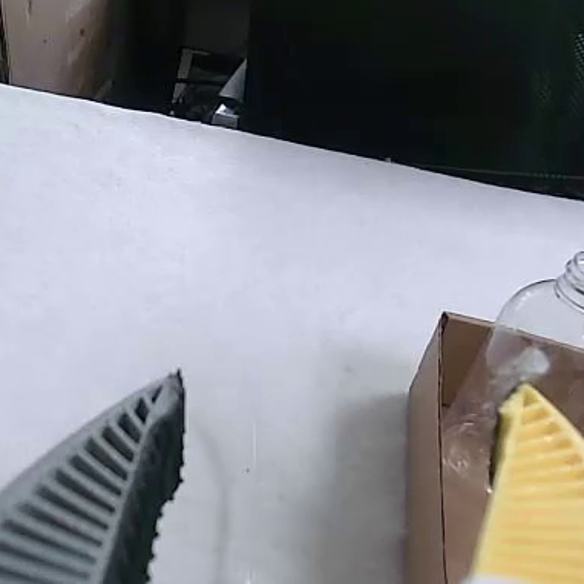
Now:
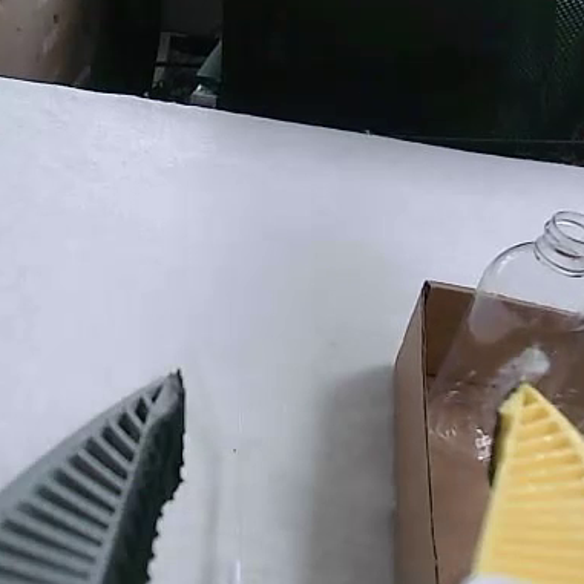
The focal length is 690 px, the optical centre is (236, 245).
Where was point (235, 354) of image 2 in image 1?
[251, 375]
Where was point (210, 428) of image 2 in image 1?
[224, 447]
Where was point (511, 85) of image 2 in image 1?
[532, 119]
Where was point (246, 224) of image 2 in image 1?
[265, 246]
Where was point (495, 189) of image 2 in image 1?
[514, 222]
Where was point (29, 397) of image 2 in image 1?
[48, 407]
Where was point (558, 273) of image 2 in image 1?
[578, 312]
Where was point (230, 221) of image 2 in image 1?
[250, 242]
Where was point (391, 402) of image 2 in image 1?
[404, 430]
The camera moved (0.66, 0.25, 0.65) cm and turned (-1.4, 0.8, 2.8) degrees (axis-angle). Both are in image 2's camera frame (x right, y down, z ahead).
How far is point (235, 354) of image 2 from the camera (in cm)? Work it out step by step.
In image 1: (251, 375)
Lens distortion: small
With the camera's turn undone = (251, 375) rotated by (1.4, -0.8, -2.8) degrees = (247, 357)
Parallax in x = 247 - 235 = 12 px
Pixels from centre = 247 - 236 = 11 px
Depth = (focal length × move right - pixels from centre × move ahead) / parallax = (690 × 0.66 - 11 × 0.65) / 12 = (455.4 - 7.15) / 12 = 448.25 / 12 = 37.4 cm
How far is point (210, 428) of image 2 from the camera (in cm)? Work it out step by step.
In image 1: (224, 447)
Lens distortion: small
With the camera's turn undone = (224, 447) rotated by (1.4, -0.8, -2.8) degrees = (224, 429)
Parallax in x = 224 - 210 = 14 px
Pixels from centre = 224 - 236 = -12 px
Depth = (focal length × move right - pixels from centre × move ahead) / parallax = (690 × 0.66 - (-12) × 0.65) / 14 = (455.4 - (-7.8)) / 14 = 463.2 / 14 = 33.1 cm
